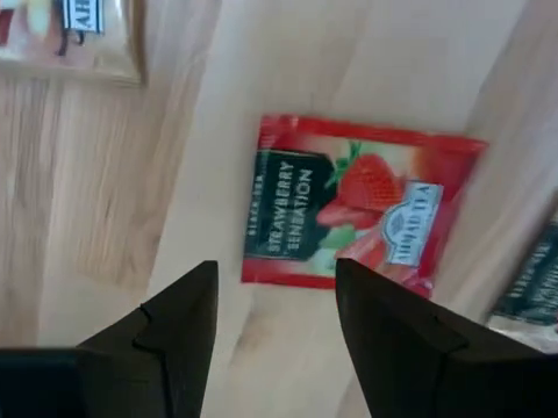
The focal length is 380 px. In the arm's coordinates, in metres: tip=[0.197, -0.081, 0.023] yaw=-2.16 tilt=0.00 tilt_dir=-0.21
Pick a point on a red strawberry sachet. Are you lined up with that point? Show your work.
Red strawberry sachet: at (360, 200)
Spot straight below the gripper: (272, 232)
Offset right in the picture ≈ 0.031 m
Offset up in the picture ≈ 0.013 m
Picture right, in the arm's axes = (cos(yaw), sin(yaw)) = (cos(-2.16), sin(-2.16)) = (-0.556, -0.831)
Picture up, in the arm's axes = (-sin(yaw), cos(yaw)) = (0.831, -0.556)
Move = offset right · picture right + offset up · picture up = 0.031 · (-0.556, -0.831) + 0.013 · (0.831, -0.556) = (-0.006, -0.033) m
Target = tip + move = (0.197, -0.081) + (-0.006, -0.033) = (0.191, -0.114) m
Distance to move = √((-0.006)² + (-0.033)²) = 0.034 m
Lined up (within 0.02 m)? 0.034 ≥ 0.02, so no
